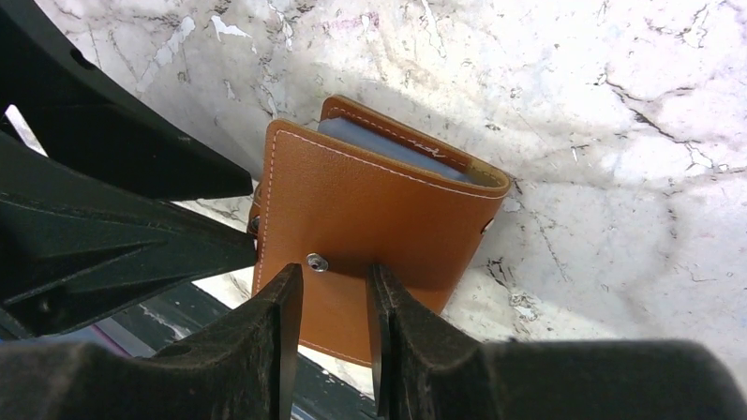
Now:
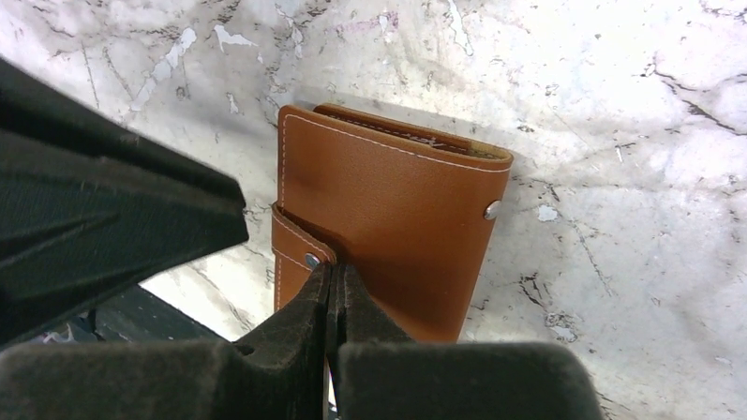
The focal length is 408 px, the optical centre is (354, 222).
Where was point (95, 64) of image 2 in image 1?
[101, 45]
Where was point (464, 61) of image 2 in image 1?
[438, 62]
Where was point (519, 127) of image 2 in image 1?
[487, 126]
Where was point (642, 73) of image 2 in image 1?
[595, 82]
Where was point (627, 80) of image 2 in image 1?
[582, 87]
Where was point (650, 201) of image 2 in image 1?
[601, 198]
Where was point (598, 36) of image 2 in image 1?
[557, 45]
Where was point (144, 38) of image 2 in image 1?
[147, 24]
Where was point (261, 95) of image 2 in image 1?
[256, 83]
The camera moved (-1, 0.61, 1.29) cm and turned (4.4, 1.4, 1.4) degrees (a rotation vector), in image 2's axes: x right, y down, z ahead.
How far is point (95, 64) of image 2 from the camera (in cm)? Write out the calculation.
Same point in image 1: (101, 45)
Lens distortion: small
With the camera's turn undone = (101, 45) rotated by (-4.4, -1.4, -1.4) degrees = (91, 85)
Shift in y = 85 − 64 = 21 px
Pixels from centre = 85 − 222 = -137 px
Depth = (focal length × move down − pixels from centre × move ahead) ÷ shift = (408 × 0.61 − (-137) × 1.29) ÷ 21 = (248.88 − (-176.73)) ÷ 21 = 425.61 ÷ 21 = 20.3 cm
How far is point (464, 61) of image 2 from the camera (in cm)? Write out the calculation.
Same point in image 1: (438, 62)
Lens distortion: small
With the camera's turn undone = (438, 62) rotated by (-4.4, -1.4, -1.4) degrees = (422, 96)
Shift in x = 422 − 464 = -42 px
Pixels from centre = 422 − 354 = 68 px
Depth = (focal length × move right − pixels from centre × move ahead) ÷ shift = (408 × (-1) − 68 × 1.29) ÷ (-42) = (-408 − 87.72) ÷ (-42) = -495.72 ÷ (-42) = 11.8 cm
